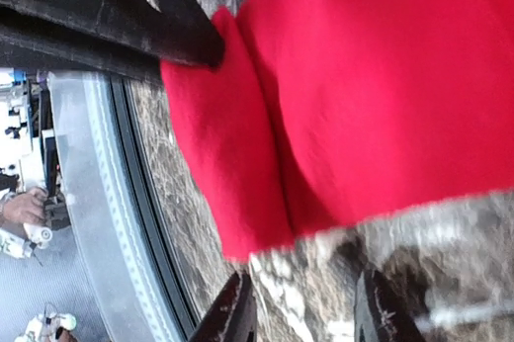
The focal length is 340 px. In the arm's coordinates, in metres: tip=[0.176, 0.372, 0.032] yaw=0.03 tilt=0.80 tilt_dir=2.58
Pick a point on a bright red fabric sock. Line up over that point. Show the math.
Bright red fabric sock: at (409, 68)
Going straight down, the gripper lands at: (358, 253)
Offset right in the picture ~ 0.018 m
Offset up in the picture ~ 0.051 m
Picture right, in the arm's axes = (cos(yaw), sin(yaw)) = (cos(0.03), sin(0.03)) = (1.000, 0.030)
Picture up, in the arm's axes = (-sin(yaw), cos(yaw)) = (-0.030, 1.000)
Move = offset right * picture right + offset up * picture up = 0.018 * (1.000, 0.030) + 0.051 * (-0.030, 1.000) = (0.016, 0.052) m
New position = tip + move = (0.176, 0.372) + (0.016, 0.052) = (0.192, 0.424) m
Length of the move = sqrt(0.016**2 + 0.052**2) = 0.054 m
Lined up to begin with (within 0.02 m)? 0.054 >= 0.02, so no
